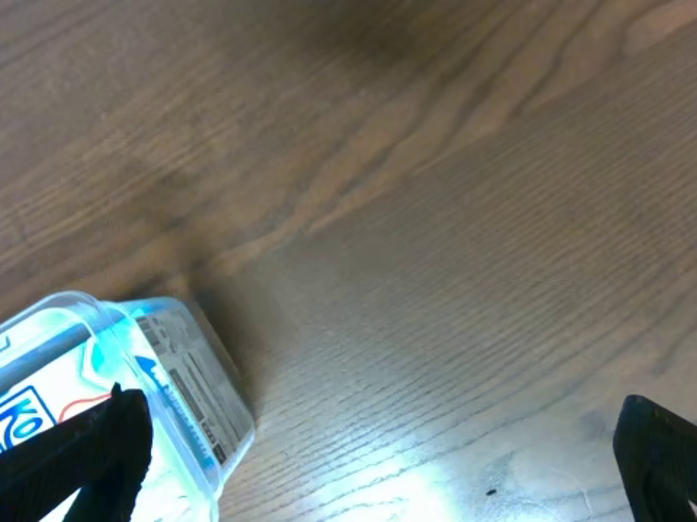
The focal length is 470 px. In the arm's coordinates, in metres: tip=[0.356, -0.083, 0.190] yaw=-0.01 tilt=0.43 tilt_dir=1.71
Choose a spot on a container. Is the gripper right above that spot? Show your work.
Container: pixel (39, 370)
Where the gripper would land: (405, 315)
Gap right in the picture: about -0.218 m
Gap up in the picture: about -0.033 m
Picture right, in the arm's axes = (cos(yaw), sin(yaw)) = (cos(-0.01), sin(-0.01)) = (1.000, -0.010)
Picture up, in the arm's axes = (-sin(yaw), cos(yaw)) = (0.010, 1.000)
Move = gap right * picture right + gap up * picture up = -0.218 * (1.000, -0.010) + (-0.033) * (0.010, 1.000) = (-0.218, -0.031) m
Goal = tip + move = (0.356, -0.083) + (-0.218, -0.031) = (0.138, -0.114) m
Length of the move = sqrt((-0.218)^2 + (-0.031)^2) = 0.220 m
Lined up (within 0.02 m)? 0.220 >= 0.02, so no
